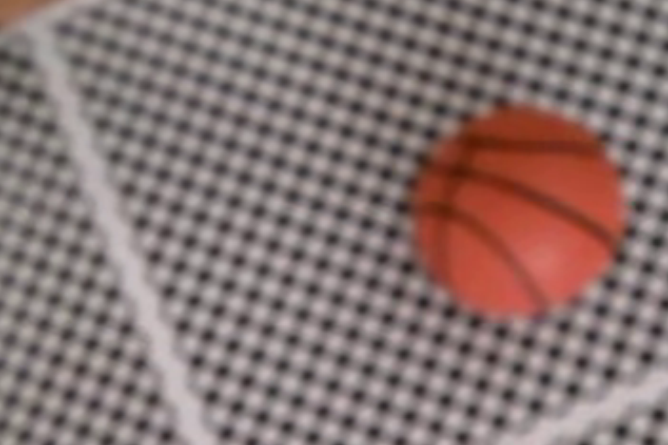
Input: open gripper how much for the basketball?
Output: 55 mm
Input: What's the depth of the basketball in this frame?
Output: 168 mm
Input: If you stretched a string from the basketball @ (520, 210) straight to the checkered mat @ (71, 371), how long would it be?
Output: 156 mm
